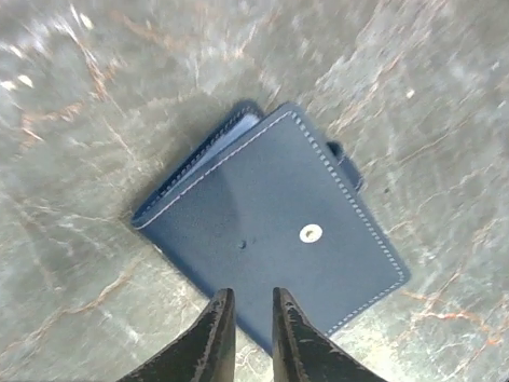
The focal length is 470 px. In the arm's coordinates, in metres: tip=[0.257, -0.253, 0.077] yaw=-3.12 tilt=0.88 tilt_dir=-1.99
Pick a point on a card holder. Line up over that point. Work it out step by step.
Card holder: at (256, 218)
Spot straight below the gripper: (199, 275)
Offset right in the image ≈ 0.021 m
Offset up in the image ≈ 0.024 m
Image right, in the arm's axes = (cos(yaw), sin(yaw)) = (cos(-3.12), sin(-3.12)) = (-1.000, -0.022)
Image up, in the arm's axes = (-sin(yaw), cos(yaw)) = (0.022, -1.000)
Move = offset right * image right + offset up * image up = 0.021 * (-1.000, -0.022) + 0.024 * (0.022, -1.000) = (-0.020, -0.024) m
New position = tip + move = (0.257, -0.253) + (-0.020, -0.024) = (0.237, -0.277) m
Length of the move = sqrt((-0.020)^2 + (-0.024)^2) = 0.031 m
Lined up before the move (within 0.02 m)? 0.031 >= 0.02, so no
